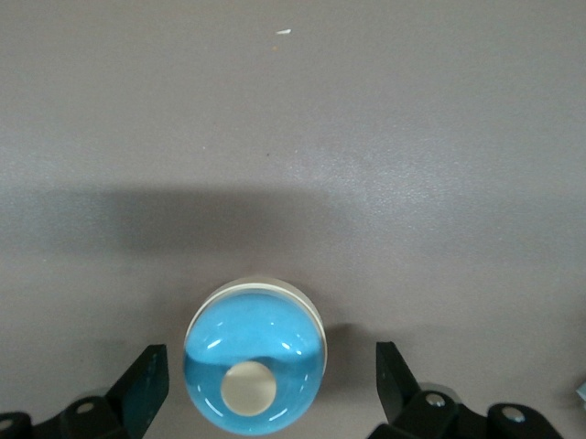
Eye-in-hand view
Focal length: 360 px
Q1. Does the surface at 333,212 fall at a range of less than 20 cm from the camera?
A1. yes

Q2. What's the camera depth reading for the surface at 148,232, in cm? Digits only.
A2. 16.2

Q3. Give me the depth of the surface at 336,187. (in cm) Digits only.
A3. 16.3

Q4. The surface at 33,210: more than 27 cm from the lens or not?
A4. no

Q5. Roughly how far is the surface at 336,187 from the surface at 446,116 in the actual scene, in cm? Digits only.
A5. 6.1

